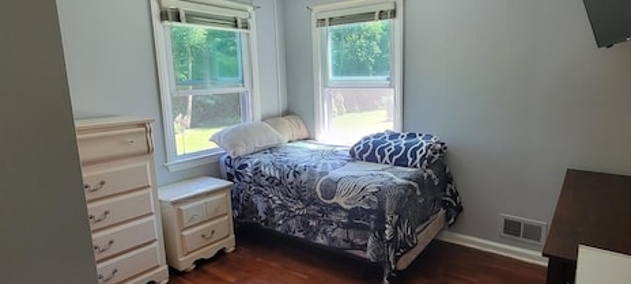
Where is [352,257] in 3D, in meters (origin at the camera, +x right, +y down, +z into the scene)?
(0.30, 0.89, 2.77)

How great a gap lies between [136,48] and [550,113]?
307cm

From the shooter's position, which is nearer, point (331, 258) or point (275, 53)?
point (331, 258)

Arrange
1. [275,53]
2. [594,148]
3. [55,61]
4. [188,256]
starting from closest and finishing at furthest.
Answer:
[55,61] < [594,148] < [188,256] < [275,53]

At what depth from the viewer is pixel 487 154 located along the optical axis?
2.68 m

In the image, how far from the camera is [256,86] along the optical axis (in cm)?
364

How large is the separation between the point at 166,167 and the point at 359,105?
1786mm

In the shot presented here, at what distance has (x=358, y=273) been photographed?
2.58m

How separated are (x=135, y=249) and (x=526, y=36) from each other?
119 inches

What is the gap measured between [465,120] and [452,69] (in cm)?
42

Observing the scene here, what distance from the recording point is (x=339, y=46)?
3.49 meters

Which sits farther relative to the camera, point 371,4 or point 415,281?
point 371,4

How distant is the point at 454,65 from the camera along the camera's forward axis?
2.73m

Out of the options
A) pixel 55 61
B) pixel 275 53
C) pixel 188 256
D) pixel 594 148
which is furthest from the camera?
pixel 275 53

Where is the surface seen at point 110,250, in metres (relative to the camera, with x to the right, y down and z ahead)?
(-1.24, 0.66, 2.37)

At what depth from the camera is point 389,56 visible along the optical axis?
3102 millimetres

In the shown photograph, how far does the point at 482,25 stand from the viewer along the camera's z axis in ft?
8.36

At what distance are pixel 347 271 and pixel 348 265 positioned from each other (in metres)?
0.07

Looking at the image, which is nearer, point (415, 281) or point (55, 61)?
point (55, 61)

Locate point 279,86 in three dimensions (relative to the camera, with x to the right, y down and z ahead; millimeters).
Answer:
(-368, -606, 3887)

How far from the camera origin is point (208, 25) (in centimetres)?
319

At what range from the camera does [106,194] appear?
2.31m

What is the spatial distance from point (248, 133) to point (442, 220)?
184 centimetres
